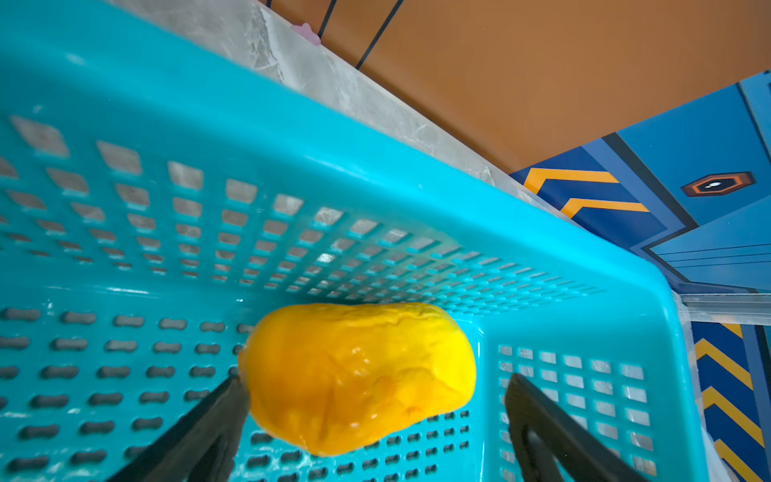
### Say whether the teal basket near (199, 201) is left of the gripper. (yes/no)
Yes.

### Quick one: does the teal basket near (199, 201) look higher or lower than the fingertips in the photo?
Higher.

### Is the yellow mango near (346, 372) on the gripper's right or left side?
Left.

